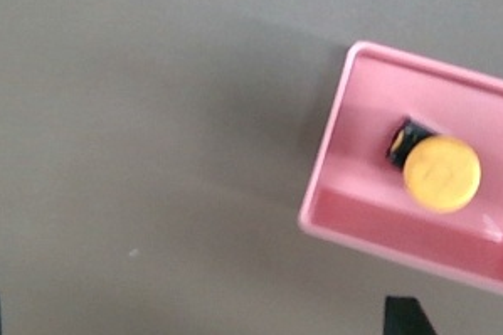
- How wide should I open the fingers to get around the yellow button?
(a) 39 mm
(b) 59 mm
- a
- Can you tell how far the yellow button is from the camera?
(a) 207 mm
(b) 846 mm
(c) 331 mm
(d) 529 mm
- c
